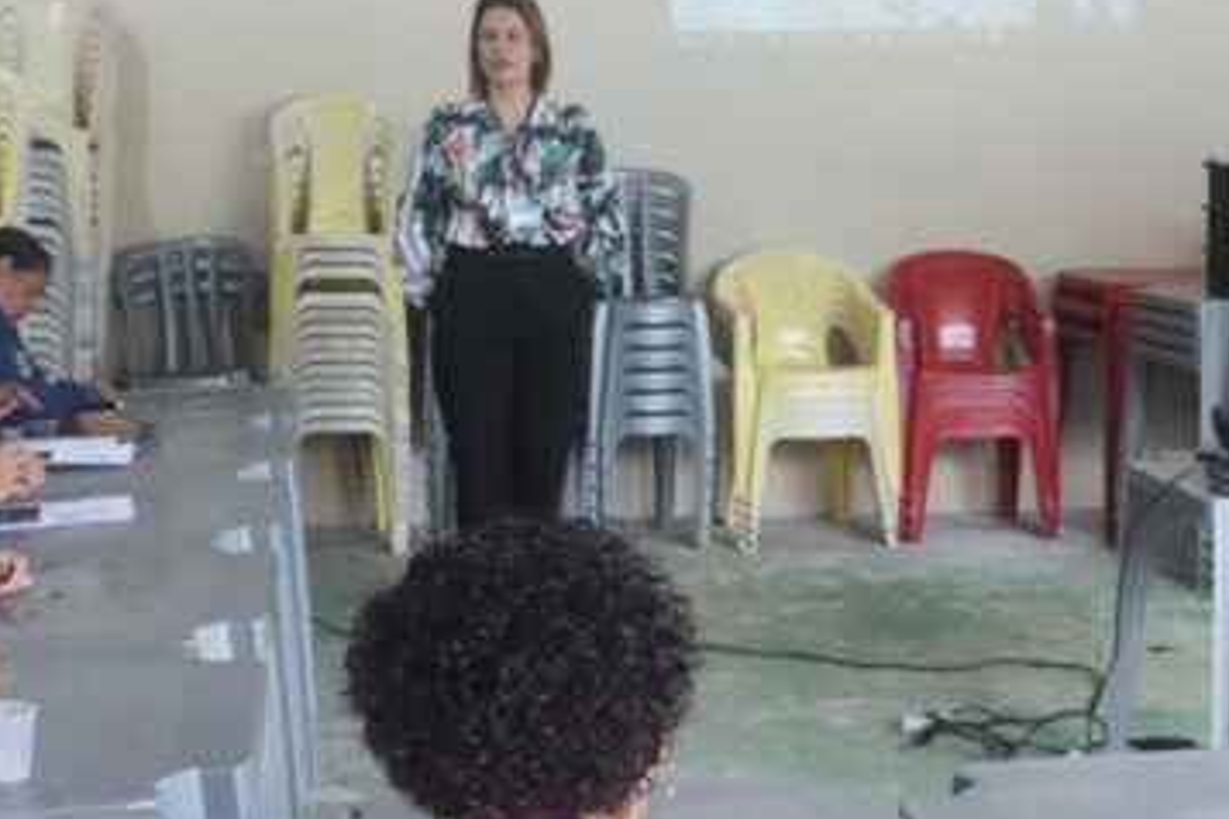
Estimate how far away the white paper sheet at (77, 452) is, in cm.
385.0
